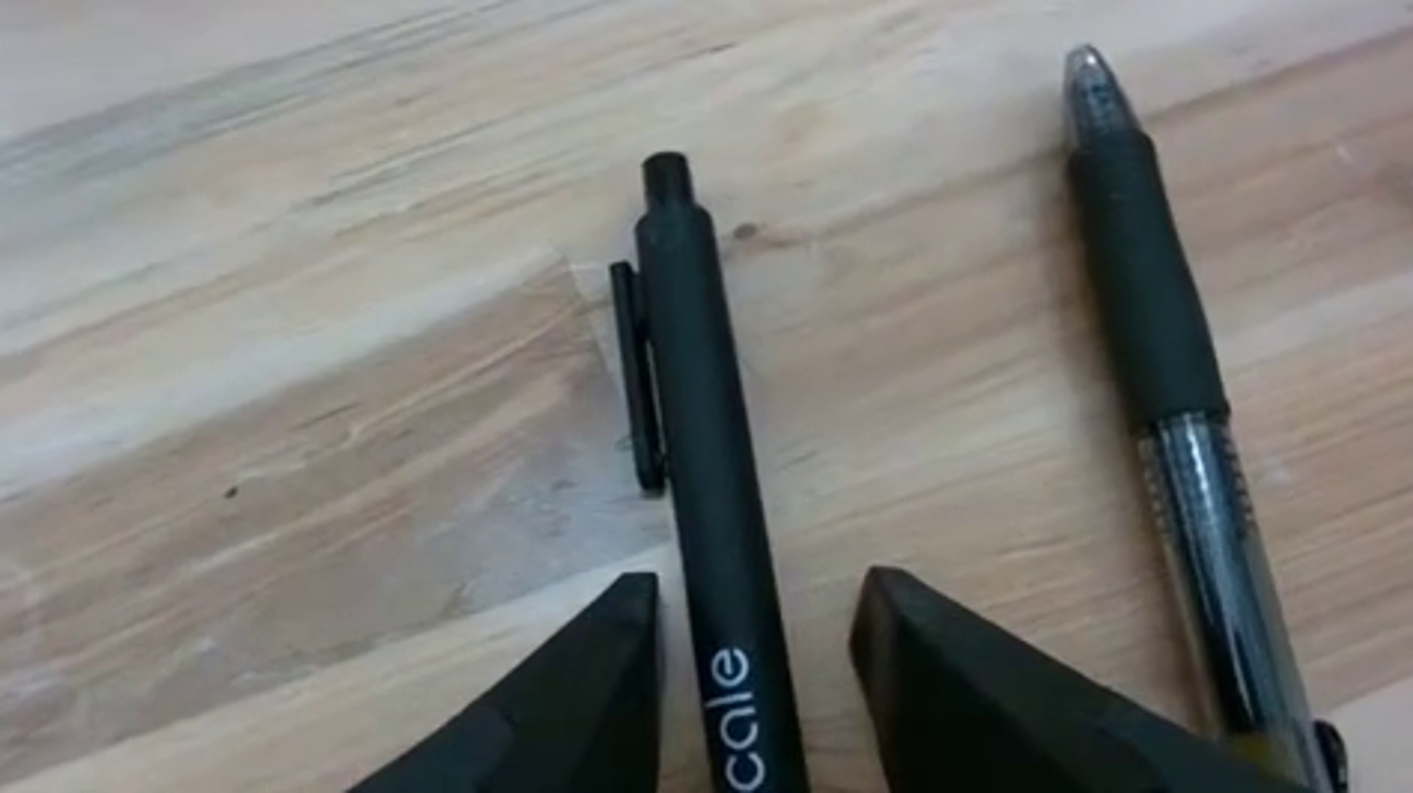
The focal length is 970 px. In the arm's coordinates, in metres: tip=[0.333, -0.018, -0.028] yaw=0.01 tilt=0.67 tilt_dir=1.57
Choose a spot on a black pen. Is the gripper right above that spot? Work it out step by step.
Black pen: at (716, 502)
Spot straight below the gripper: (761, 618)
Error right in the picture ≈ -0.005 m
Error up in the picture ≈ 0.012 m
Picture right, in the arm's axes = (cos(yaw), sin(yaw)) = (cos(0.01), sin(0.01)) = (1.000, 0.010)
Picture up, in the arm's axes = (-sin(yaw), cos(yaw)) = (-0.010, 1.000)
Move = error right × picture right + error up × picture up = -0.005 × (1.000, 0.010) + 0.012 × (-0.010, 1.000) = (-0.005, 0.012) m
New position = tip + move = (0.333, -0.018) + (-0.005, 0.012) = (0.328, -0.006) m
Length of the move = √((-0.005)² + 0.012²) = 0.013 m
Lined up (within 0.02 m)? 0.013 < 0.02, so yes
